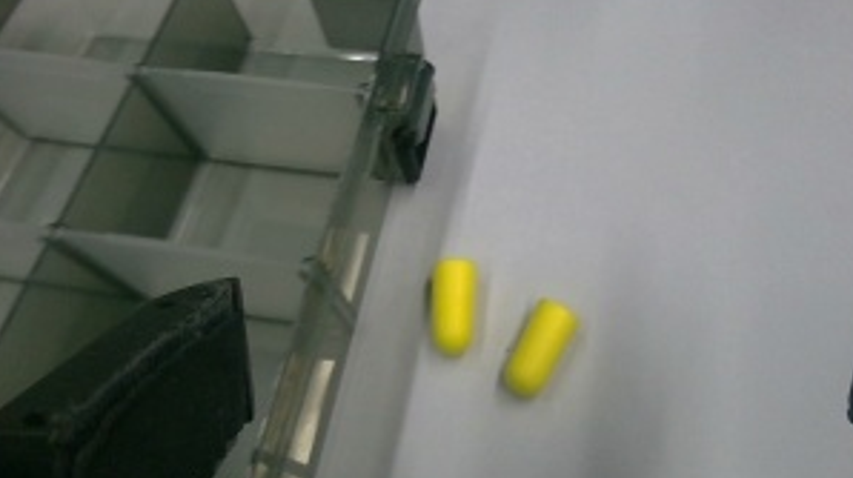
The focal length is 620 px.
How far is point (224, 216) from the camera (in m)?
0.189
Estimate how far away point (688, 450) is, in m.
0.157
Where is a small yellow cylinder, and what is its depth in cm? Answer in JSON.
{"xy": [551, 324], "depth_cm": 15.9}
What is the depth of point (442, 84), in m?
0.209
